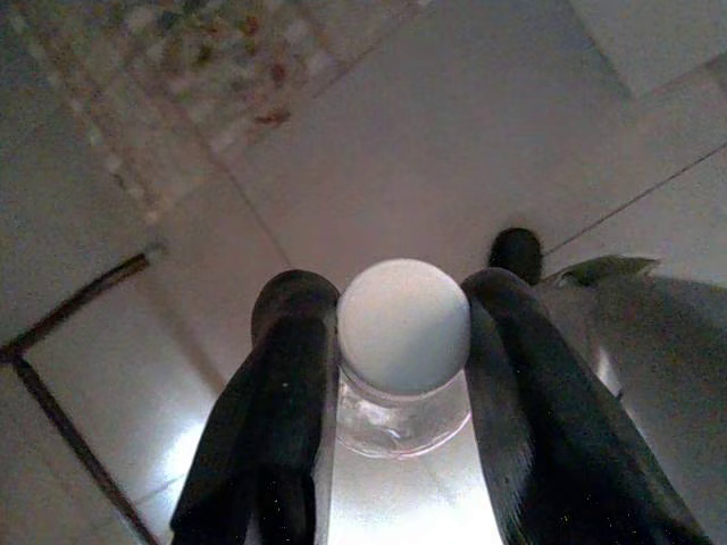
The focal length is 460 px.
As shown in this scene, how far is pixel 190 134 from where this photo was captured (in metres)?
0.708

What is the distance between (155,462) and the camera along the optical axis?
0.786m

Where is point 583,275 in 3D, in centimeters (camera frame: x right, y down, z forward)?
(15.6, 0.2, 33.5)

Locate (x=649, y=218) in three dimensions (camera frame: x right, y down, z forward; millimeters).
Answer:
(379, -74, 619)

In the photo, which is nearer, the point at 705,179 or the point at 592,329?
the point at 592,329

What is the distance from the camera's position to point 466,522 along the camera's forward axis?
0.712m

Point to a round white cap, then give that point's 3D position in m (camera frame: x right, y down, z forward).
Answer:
[403, 326], at (0.006, 0.010, 0.087)

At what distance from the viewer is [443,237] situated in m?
0.664

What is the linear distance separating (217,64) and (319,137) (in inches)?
7.59

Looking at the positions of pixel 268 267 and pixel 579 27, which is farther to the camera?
pixel 268 267

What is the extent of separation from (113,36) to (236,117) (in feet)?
0.766

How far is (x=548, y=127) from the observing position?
24.44 inches

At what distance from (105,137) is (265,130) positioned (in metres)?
0.270

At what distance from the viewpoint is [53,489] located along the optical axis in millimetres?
811

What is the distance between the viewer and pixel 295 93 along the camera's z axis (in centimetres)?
67.5

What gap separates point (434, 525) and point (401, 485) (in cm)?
8.3

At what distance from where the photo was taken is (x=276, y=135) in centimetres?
68.9

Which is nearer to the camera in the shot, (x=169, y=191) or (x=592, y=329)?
(x=592, y=329)
